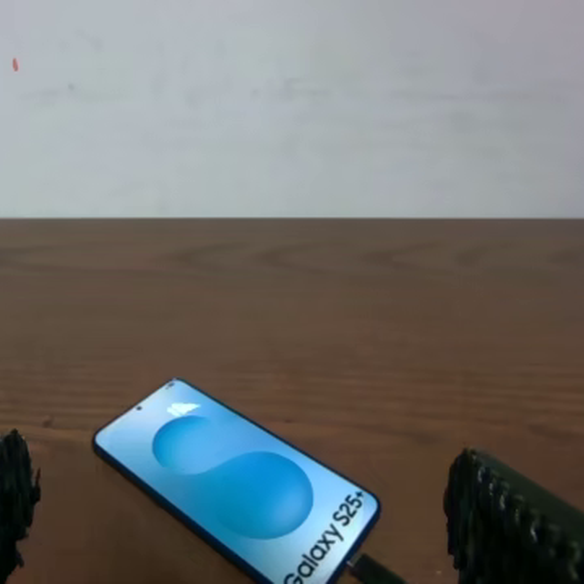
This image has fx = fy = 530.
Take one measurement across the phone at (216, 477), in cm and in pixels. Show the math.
Physical size ≈ 15.3 cm
Endpoints: (118, 419), (347, 556)
Size in pixels = √((347 − 118)² + (556 − 419)²) = 267 px
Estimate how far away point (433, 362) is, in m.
0.393
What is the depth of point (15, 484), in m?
0.095
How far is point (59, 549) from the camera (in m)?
0.259
